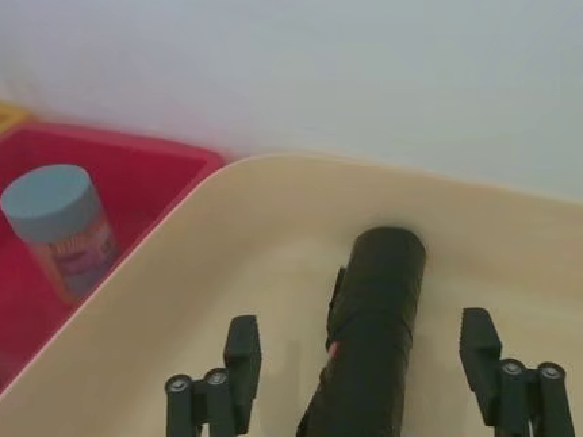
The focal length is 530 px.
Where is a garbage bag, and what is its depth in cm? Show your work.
Location: (371, 326)
Edge pixels: (328, 333), (408, 352)
Size in pixels = √((408 - 328)² + (352 - 333)²) = 82 px
Physical size ≈ 4.2 cm
Distance from the camera = focal length · physical size / size in pixels = 530 · 4.2 / 82 = 27.1 cm
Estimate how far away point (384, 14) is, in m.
0.265
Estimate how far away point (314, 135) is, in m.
0.334
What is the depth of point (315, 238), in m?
0.358
